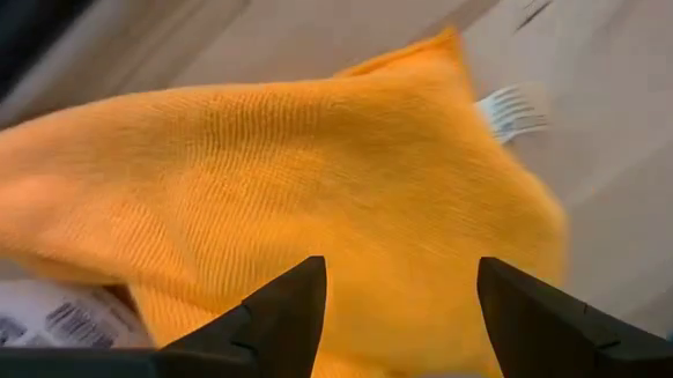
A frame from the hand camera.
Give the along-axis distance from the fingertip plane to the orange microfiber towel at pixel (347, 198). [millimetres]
48 millimetres
